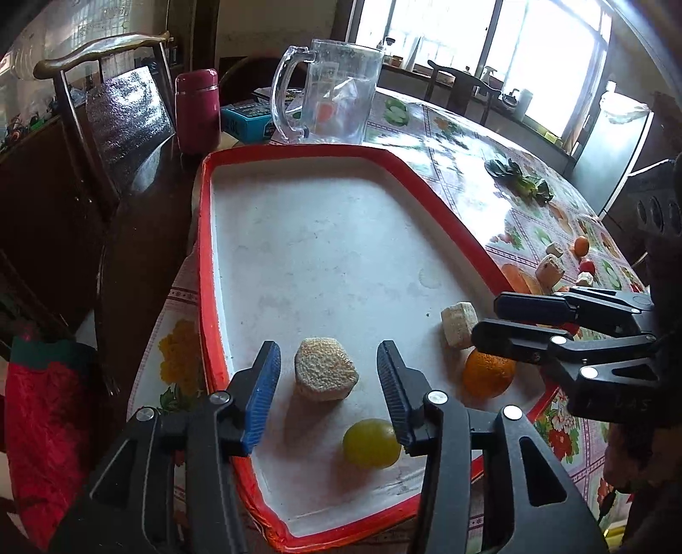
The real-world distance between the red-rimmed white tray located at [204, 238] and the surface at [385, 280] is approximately 12.7 cm.
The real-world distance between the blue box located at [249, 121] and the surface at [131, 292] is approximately 24.6 cm.
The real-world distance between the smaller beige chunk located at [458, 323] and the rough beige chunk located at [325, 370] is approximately 9.4 cm.
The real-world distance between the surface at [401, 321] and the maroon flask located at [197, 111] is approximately 37.4 cm.
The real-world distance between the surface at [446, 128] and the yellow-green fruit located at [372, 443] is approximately 52.8 cm.
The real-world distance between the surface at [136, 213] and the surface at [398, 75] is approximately 157.6 cm.
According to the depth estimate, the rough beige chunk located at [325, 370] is 11.0 cm from the camera.
